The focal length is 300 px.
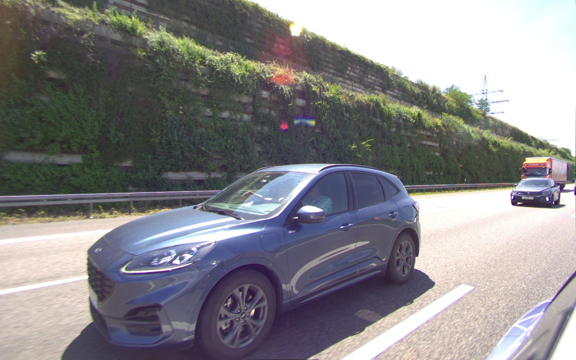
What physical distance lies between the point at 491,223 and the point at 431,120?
32.0m

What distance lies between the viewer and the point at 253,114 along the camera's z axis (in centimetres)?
1969

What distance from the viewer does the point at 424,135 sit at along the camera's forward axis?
1397 inches

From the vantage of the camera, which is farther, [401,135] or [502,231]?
[401,135]

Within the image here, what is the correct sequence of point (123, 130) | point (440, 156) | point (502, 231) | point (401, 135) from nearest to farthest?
point (502, 231) < point (123, 130) < point (401, 135) < point (440, 156)

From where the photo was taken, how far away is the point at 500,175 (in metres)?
53.3

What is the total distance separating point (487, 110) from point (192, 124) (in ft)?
259

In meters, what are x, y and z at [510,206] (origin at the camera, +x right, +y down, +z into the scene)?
(11.35, 1.45, 14.96)

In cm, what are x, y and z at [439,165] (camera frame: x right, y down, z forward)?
(1921, -128, 3669)

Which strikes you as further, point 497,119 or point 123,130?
point 497,119

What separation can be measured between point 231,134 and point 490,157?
5091 cm

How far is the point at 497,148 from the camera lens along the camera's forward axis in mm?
53390

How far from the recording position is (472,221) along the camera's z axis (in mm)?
9871

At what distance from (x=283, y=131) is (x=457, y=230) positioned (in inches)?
565

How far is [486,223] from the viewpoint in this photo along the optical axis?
9498 mm

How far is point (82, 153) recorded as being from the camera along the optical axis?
43.6ft

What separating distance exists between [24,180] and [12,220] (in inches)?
103

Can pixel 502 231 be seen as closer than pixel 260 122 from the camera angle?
Yes

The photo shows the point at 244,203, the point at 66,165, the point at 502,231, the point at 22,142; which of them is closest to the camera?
the point at 244,203

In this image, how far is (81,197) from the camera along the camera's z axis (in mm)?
10494

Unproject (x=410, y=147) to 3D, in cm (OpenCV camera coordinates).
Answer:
(1395, -306, 3276)

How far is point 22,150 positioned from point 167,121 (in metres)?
5.97

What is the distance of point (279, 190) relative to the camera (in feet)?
15.2
